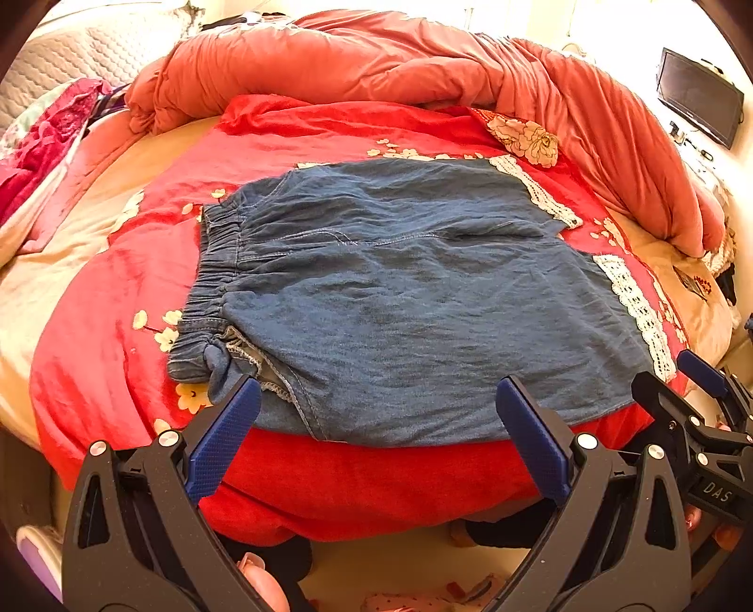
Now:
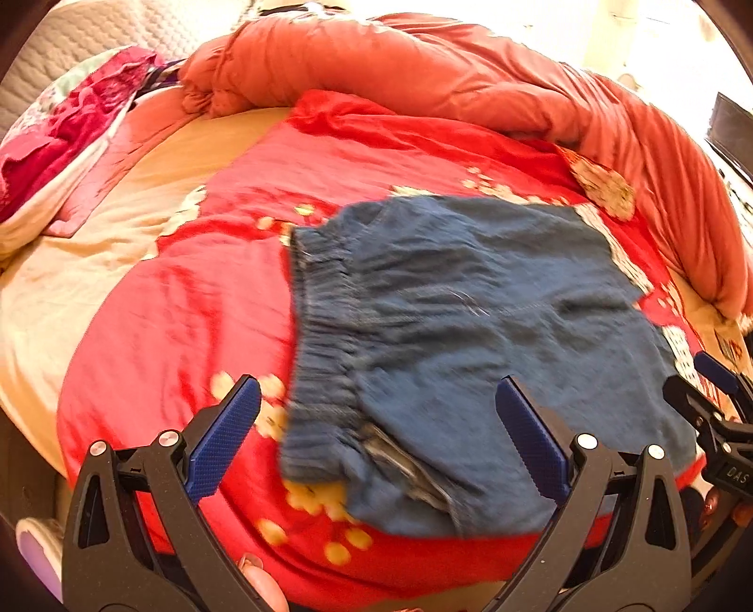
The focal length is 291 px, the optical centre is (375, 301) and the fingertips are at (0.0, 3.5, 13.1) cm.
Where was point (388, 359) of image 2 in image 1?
[255, 282]
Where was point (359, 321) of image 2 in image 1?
[238, 260]
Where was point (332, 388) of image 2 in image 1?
[209, 306]
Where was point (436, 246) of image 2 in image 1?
[315, 200]
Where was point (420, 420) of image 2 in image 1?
[273, 323]
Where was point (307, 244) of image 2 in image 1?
[212, 215]
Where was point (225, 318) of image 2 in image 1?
[147, 275]
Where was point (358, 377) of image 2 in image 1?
[227, 295]
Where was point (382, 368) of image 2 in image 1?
[252, 290]
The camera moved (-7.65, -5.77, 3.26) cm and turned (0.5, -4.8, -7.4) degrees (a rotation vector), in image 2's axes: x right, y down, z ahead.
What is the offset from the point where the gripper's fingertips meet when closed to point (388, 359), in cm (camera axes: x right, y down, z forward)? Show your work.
In image 1: (255, 282)
Lens distortion: too large to triangulate
Estimated depth ≈ 17.8 cm
Right of the camera = (x - centre x) × depth / focal length = (388 - 375) × 17.8 / 291 = 0.8 cm
Down from the camera = (y - centre y) × depth / focal length = (359 - 301) × 17.8 / 291 = 3.5 cm
From the fingertips = (right, down, depth) - fingertips = (0.8, 3.5, 17.8) - (0.0, 3.5, 13.1) = (0.8, 0.0, 4.7) cm
Would the fingertips close on that exact spot? no
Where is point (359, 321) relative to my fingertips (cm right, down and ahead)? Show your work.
In image 1: (238, 260)
Lens distortion: too large to triangulate
Estimated depth ≈ 19.3 cm
Right of the camera = (x - centre x) × depth / focal length = (359 - 375) × 19.3 / 291 = -1.1 cm
Down from the camera = (y - centre y) × depth / focal length = (321 - 301) × 19.3 / 291 = 1.3 cm
From the fingertips = (right, down, depth) - fingertips = (-1.1, 1.3, 19.3) - (0.0, 3.5, 13.1) = (-1.1, -2.2, 6.2) cm
Would the fingertips close on that exact spot? no
